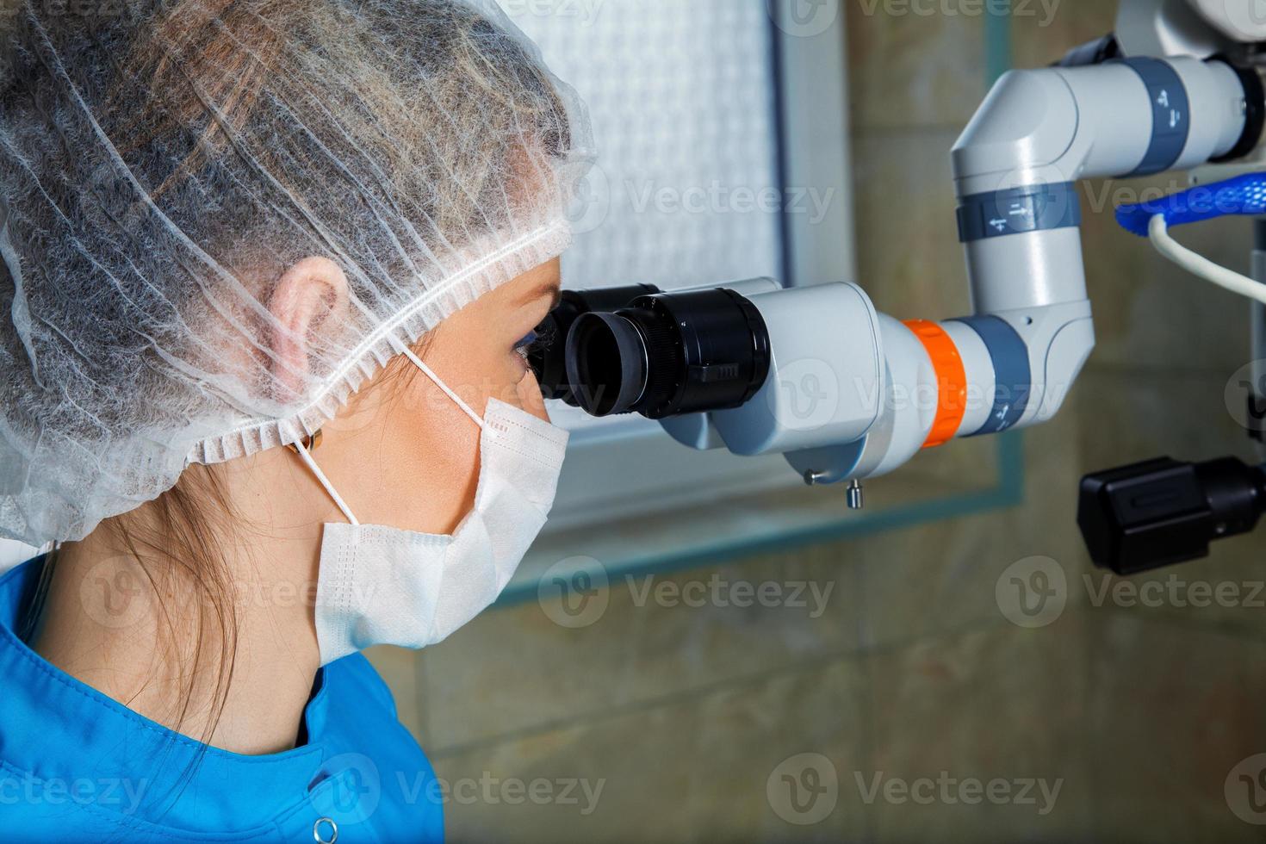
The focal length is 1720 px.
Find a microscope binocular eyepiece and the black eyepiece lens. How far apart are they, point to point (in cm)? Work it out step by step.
Microscope binocular eyepiece: at (670, 355), depth ~ 64.7 cm
Black eyepiece lens: at (605, 363), depth ~ 67.6 cm
Offset across the image ~ 2.5 cm
Depth offset = 67.6 - 64.7 = 2.9 cm
Total distance = sqrt(offset across the image**2 + depth offset**2) = sqrt(2.5**2 + 2.9**2) = 3.8 cm
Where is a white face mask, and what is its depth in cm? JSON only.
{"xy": [437, 565], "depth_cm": 71.4}
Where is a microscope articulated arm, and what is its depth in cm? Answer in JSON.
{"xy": [1034, 243], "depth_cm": 74.0}
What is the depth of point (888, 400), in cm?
69.8
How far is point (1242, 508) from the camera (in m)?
0.769
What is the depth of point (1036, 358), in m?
0.733
